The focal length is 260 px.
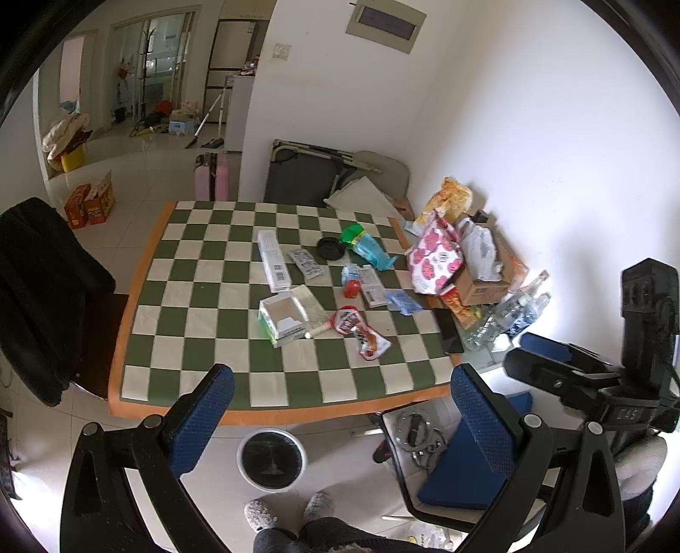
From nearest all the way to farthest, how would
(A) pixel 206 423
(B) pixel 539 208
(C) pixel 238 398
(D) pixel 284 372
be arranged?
(A) pixel 206 423
(C) pixel 238 398
(D) pixel 284 372
(B) pixel 539 208

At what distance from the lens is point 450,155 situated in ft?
3.485

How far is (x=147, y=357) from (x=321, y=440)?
0.885 meters

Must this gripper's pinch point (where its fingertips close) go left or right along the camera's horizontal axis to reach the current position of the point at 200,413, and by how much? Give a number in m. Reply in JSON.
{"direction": "left", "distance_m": 0.052}

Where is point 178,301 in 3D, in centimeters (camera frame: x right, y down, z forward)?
(-38.0, 3.1, 52.0)

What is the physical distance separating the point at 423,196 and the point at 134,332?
1394 mm

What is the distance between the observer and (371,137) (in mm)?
1340

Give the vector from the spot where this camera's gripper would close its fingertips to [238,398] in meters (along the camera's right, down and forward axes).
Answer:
(-0.197, 0.177, 0.308)

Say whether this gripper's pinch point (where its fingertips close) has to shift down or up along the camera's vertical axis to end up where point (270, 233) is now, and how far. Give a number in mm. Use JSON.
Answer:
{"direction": "up", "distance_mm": 190}

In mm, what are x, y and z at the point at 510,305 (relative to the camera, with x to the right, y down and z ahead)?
(552, 56, 718)

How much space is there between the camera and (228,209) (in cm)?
77.3

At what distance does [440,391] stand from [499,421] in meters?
0.612

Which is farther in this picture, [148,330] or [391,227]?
[391,227]

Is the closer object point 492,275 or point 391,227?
point 492,275

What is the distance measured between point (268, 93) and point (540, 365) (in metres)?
1.500

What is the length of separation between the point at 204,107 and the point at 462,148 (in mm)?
3531

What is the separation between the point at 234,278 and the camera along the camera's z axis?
61.3 cm

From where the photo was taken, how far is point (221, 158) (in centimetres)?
141.5

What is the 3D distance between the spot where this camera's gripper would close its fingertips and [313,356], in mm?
438

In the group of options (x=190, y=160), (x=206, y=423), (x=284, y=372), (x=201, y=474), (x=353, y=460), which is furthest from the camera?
(x=190, y=160)

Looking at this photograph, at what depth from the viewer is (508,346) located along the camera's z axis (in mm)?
695

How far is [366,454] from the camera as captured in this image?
1039 millimetres

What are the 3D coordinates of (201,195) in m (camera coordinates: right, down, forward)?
(-0.901, -0.594, 1.425)

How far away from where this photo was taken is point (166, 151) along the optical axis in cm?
211.5

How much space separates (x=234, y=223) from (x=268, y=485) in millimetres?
895

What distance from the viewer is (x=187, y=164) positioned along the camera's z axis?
2037 mm

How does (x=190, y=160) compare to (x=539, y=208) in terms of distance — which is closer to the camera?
(x=539, y=208)
